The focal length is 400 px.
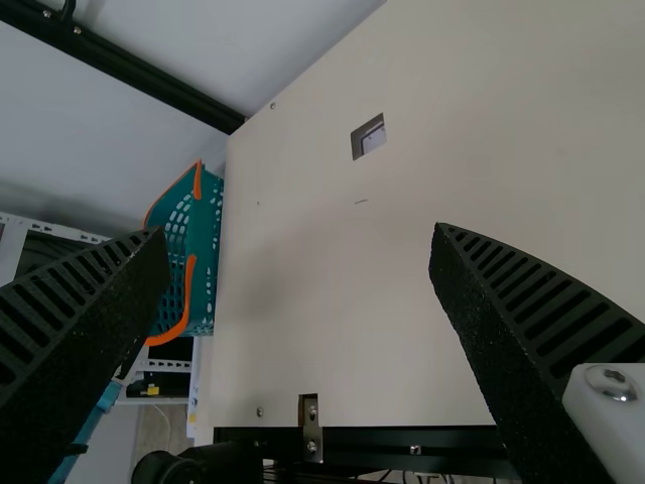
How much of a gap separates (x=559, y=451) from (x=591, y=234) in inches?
13.33

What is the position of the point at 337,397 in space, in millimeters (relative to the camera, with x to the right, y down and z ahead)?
(17, 195, 492)

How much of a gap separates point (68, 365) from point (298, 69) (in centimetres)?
81.0

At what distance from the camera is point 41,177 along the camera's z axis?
1.11 m

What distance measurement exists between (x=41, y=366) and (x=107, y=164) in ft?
3.83

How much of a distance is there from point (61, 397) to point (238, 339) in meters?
0.63

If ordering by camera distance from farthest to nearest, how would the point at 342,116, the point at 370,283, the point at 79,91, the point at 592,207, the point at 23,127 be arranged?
1. the point at 23,127
2. the point at 79,91
3. the point at 342,116
4. the point at 370,283
5. the point at 592,207

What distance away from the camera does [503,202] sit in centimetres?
40.0

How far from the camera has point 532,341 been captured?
7.2 centimetres

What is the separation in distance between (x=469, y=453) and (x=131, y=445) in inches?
106.27

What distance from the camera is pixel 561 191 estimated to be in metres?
0.36

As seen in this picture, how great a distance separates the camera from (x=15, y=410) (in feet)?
0.21

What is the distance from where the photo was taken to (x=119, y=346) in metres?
0.09

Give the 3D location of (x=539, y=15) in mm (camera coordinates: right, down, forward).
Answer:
(233, -243, 421)

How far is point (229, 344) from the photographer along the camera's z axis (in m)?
0.70

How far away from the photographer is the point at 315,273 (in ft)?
1.90

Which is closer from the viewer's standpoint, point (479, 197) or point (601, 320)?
point (601, 320)

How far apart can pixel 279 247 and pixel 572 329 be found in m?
0.60

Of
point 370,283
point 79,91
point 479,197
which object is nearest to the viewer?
point 479,197

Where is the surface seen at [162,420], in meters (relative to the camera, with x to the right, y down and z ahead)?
(-0.938, 1.047, 2.288)

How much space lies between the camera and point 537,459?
0.227 ft

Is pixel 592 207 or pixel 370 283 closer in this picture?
pixel 592 207

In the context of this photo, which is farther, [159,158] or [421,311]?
[159,158]
